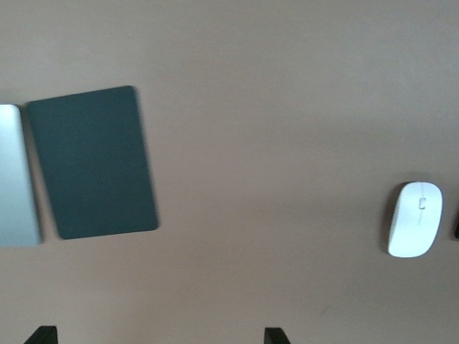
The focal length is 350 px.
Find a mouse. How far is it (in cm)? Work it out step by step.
Pixel: (416, 218)
Endpoints: (408, 257), (423, 181)
Apparent size = sqrt((423 - 408)**2 + (257 - 181)**2) = 77 px
Actual size ~ 11.3 cm
Depth = focal length * actual size / apparent size = 350 * 11.3 / 77 = 51.4 cm
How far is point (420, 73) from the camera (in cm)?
44.4
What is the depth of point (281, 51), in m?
0.45
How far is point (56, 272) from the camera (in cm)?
56.4
